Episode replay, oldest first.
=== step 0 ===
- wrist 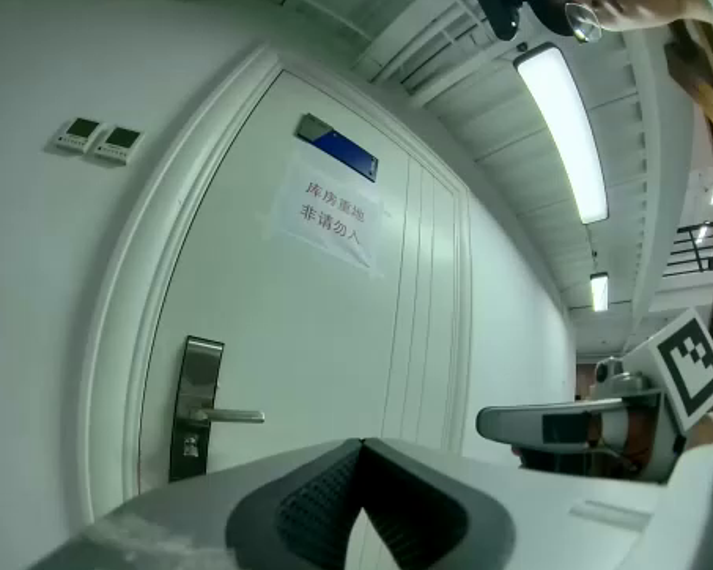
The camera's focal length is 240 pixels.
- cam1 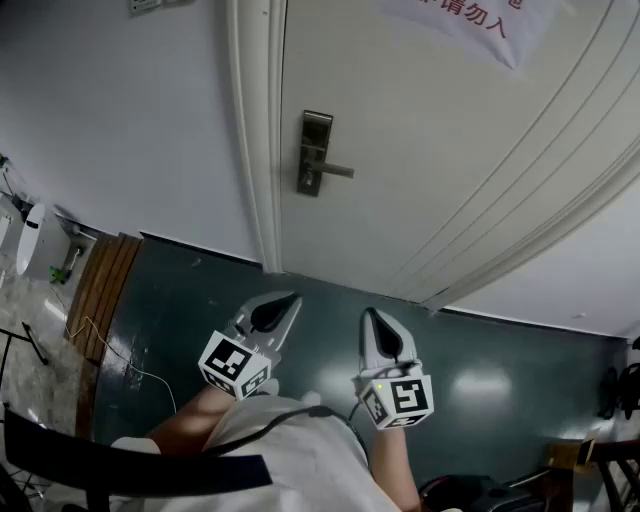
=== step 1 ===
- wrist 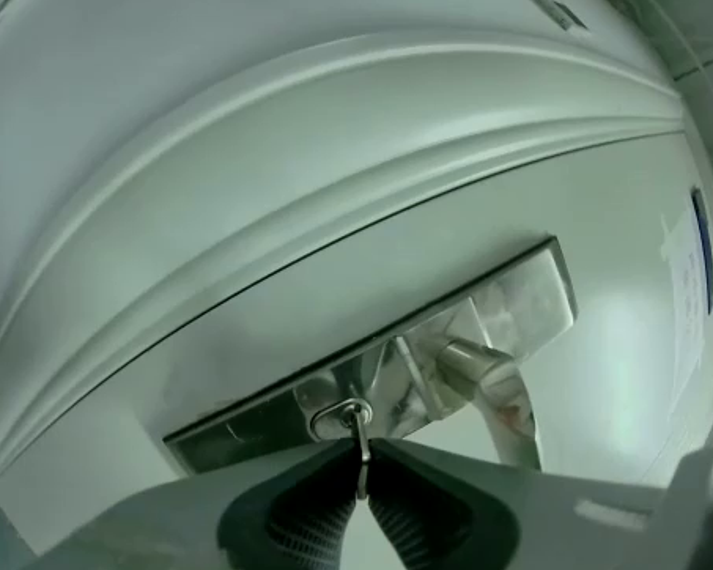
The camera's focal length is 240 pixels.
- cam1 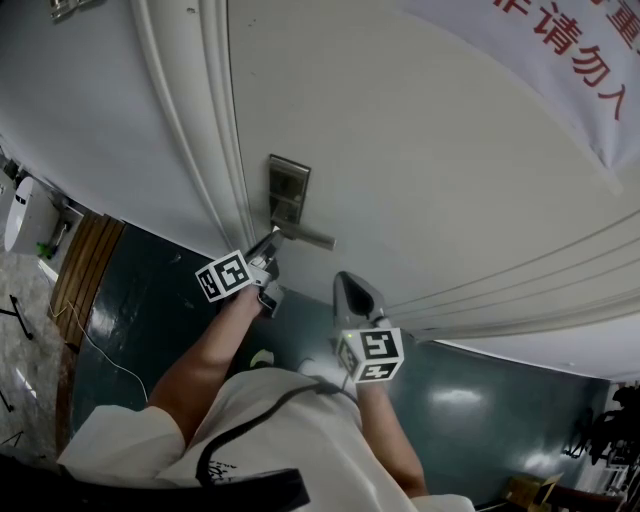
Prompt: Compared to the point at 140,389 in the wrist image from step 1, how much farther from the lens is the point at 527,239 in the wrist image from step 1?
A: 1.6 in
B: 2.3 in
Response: A

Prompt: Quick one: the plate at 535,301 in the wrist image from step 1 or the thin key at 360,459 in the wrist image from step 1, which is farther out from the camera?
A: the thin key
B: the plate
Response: B

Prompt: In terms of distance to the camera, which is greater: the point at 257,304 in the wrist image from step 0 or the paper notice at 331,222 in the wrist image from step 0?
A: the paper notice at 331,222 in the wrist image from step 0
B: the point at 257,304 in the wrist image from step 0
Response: A

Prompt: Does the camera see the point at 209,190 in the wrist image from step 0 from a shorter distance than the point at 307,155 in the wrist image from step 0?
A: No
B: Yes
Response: B

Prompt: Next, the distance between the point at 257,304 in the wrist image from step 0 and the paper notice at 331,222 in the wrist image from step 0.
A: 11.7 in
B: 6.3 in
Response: A

